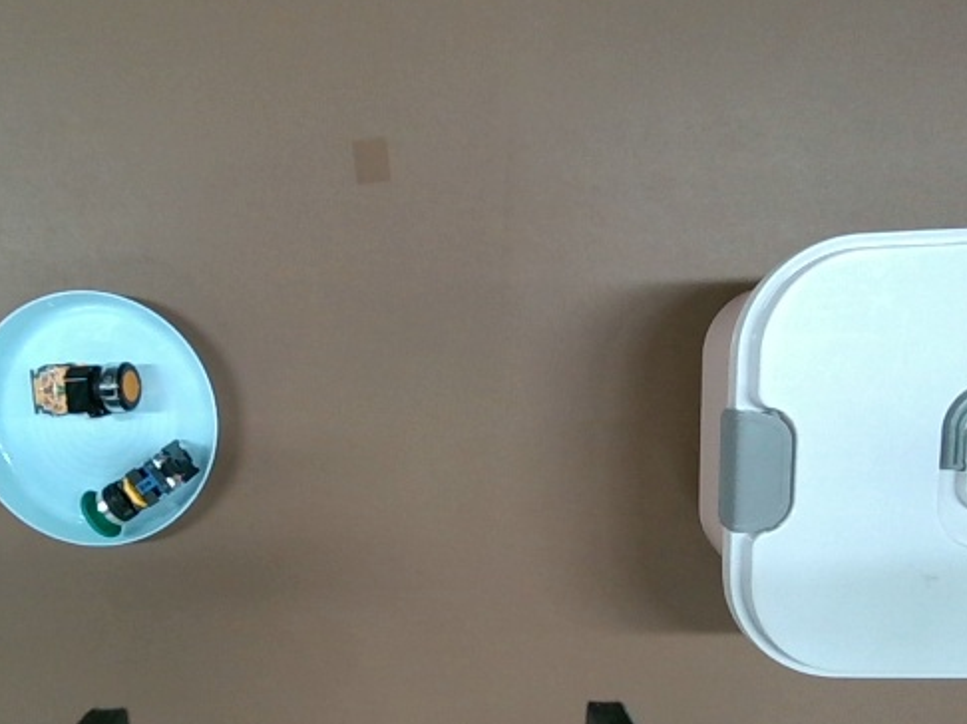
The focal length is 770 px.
Is the white lidded box near (906,460) more or less of a hazard to an arm working on the left side of the view than to one on the right?
Less.
Which direction, left or right, do you sweep the orange switch near (86,386) to get it closer to the gripper, as the camera sees it?
Right.
Which edge of the orange switch near (86,386), right or left as the camera sees it, should a person grab to hold it at the end nearest the gripper?
Right.
If you had to point to where the white lidded box near (906,460) is, would you point left or right of centre?
Right.
